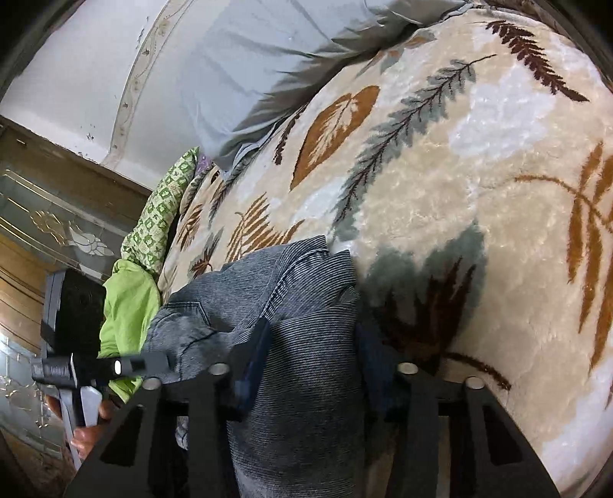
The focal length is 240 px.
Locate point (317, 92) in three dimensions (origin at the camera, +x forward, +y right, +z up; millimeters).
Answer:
(346, 11, 309)

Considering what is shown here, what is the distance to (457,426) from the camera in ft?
0.182

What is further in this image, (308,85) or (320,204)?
(308,85)

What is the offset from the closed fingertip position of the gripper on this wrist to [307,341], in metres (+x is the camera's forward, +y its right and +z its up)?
(-0.018, -0.003, -0.002)

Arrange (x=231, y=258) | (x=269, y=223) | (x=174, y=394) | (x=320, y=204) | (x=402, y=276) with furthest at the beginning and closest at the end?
(x=231, y=258) → (x=269, y=223) → (x=320, y=204) → (x=402, y=276) → (x=174, y=394)

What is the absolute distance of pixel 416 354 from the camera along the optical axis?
107mm

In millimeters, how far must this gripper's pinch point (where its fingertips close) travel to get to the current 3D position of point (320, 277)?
29

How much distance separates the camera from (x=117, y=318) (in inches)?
18.69

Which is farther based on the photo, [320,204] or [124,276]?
[124,276]

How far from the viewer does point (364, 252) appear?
0.158m

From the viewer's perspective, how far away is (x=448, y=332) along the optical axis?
0.099 meters

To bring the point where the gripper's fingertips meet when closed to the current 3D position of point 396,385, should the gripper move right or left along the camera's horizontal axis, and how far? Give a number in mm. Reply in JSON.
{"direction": "right", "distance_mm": 30}

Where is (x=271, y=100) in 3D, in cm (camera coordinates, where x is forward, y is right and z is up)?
(34.7, -7.0, 29.1)

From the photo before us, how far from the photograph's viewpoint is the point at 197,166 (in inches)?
27.97

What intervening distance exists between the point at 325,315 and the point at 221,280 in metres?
0.156

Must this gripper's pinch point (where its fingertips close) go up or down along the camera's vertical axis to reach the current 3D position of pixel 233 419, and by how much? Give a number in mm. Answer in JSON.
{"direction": "down", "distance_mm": 18}

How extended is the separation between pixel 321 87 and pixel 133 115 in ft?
3.151

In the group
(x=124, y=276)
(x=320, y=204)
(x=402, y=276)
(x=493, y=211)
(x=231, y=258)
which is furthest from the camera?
(x=124, y=276)

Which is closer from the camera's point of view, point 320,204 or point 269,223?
point 320,204

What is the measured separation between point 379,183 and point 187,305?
0.269 metres

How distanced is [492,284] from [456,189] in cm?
6.4

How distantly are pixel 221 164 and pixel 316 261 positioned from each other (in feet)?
1.473

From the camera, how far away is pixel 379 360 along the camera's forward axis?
0.083m

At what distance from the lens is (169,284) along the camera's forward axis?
1.894ft

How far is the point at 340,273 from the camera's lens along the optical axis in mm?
134

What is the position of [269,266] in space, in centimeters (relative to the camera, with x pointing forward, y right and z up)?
(18.9, -3.3, -0.3)

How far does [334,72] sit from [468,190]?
347 mm
